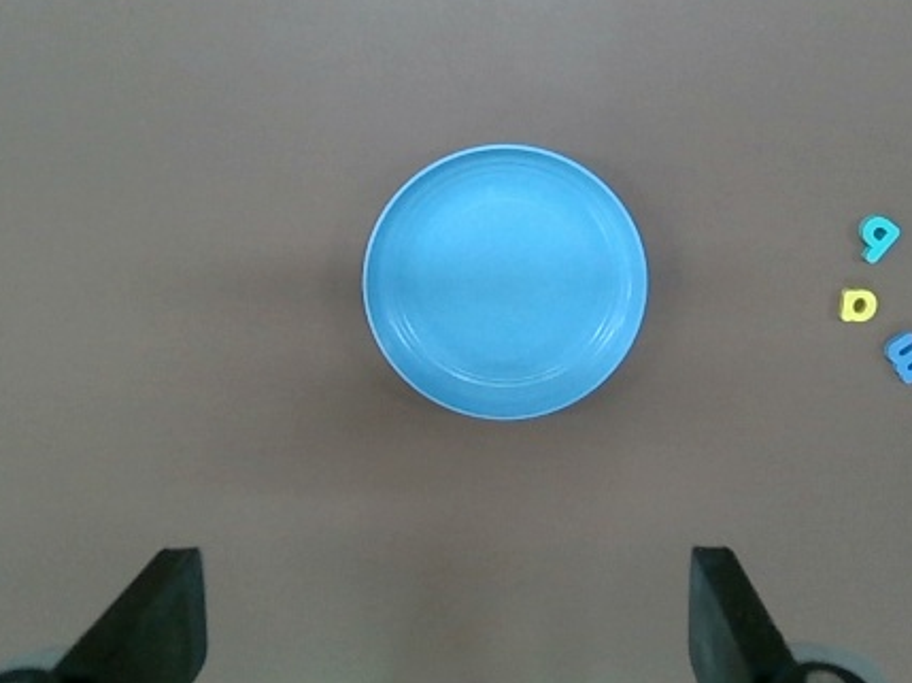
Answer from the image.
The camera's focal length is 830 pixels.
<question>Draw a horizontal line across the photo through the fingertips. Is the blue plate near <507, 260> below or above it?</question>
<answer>above</answer>
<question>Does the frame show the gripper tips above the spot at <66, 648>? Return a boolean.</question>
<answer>true</answer>
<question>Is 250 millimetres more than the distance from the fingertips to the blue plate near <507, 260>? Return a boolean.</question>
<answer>false</answer>
